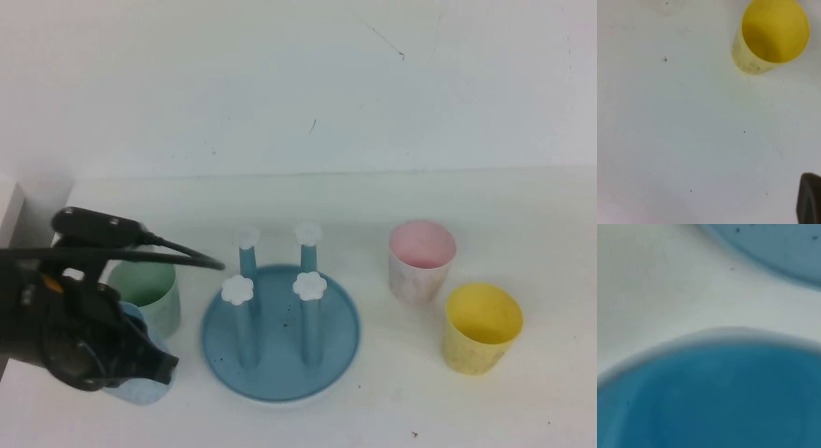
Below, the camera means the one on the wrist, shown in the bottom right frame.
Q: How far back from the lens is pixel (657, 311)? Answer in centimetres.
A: approximately 26.4 cm
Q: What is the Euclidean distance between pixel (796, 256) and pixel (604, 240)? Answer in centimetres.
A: approximately 8.6 cm
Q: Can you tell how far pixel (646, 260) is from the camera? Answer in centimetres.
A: approximately 26.5 cm
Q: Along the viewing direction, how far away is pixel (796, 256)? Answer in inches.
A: approximately 10.8 in
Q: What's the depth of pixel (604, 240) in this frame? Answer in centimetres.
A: approximately 26.3 cm
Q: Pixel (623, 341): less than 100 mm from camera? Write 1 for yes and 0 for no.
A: 0
